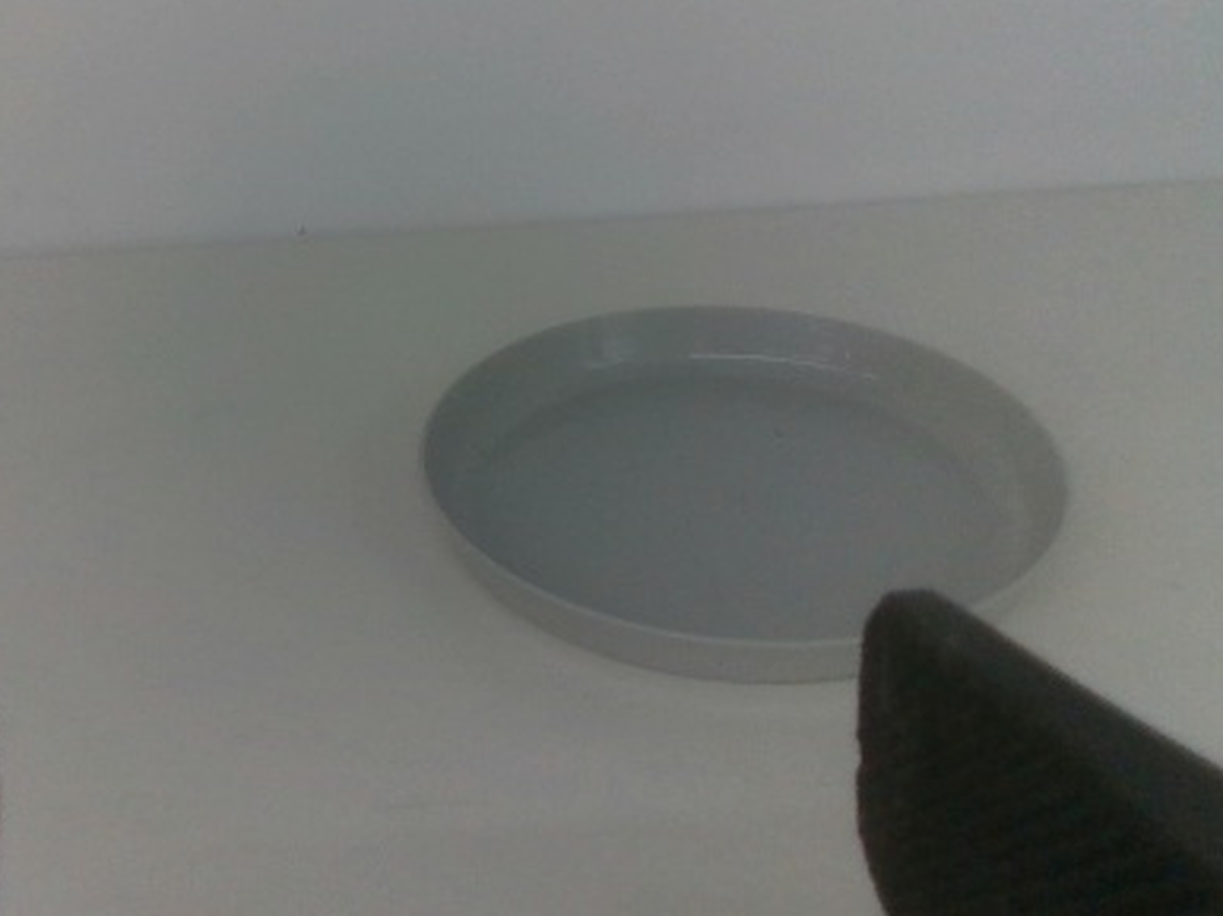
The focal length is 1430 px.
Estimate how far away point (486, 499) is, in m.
0.445
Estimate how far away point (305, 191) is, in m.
0.640
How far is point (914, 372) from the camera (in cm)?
47.9
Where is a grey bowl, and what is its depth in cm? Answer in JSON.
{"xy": [717, 470], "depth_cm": 45.3}
